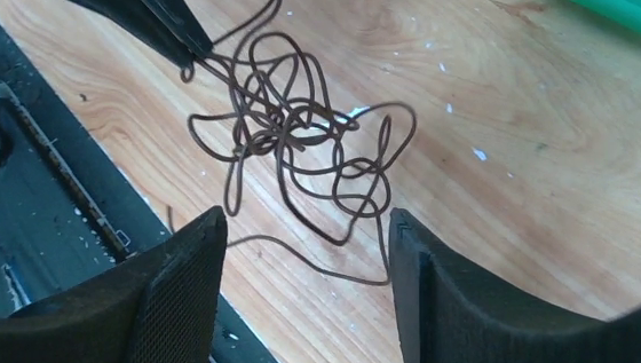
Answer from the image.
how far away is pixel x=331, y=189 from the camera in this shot 24.7 cm.
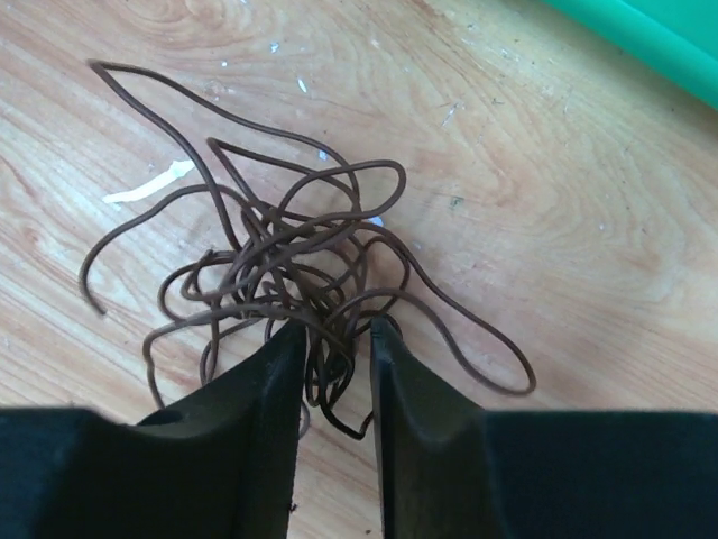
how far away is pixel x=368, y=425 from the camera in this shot 15.9 cm.
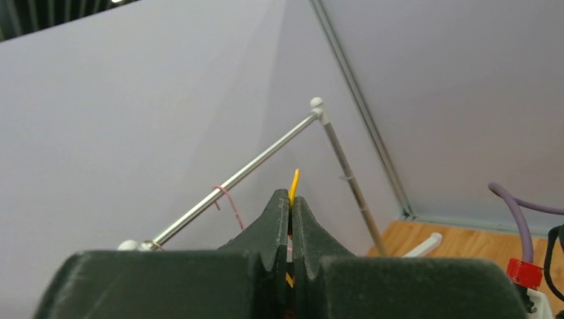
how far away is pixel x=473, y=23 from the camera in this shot 71.1 cm.
